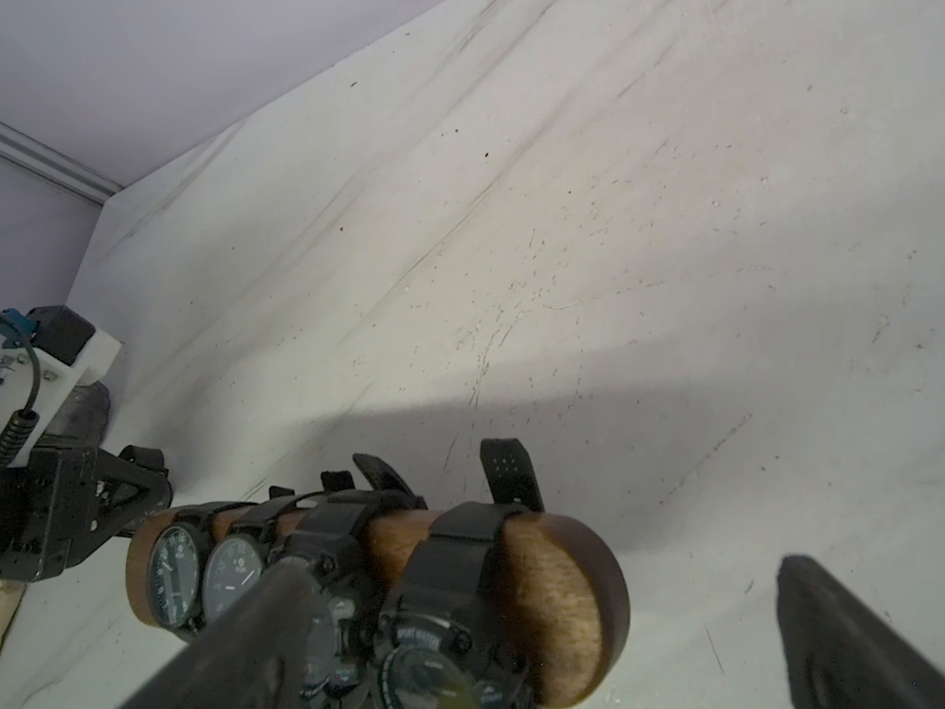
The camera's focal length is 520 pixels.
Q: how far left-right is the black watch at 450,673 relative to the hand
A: Roughly 2.5 cm left.
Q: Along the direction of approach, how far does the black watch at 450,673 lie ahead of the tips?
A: It's 2.3 cm.
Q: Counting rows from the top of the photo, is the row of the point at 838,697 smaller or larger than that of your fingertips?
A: The row number is larger for the point at 838,697.
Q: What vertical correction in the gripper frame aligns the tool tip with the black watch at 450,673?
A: The gripper should go 6.6 cm down.
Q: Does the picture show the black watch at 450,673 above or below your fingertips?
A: In the picture, the black watch at 450,673 is below the fingertips.
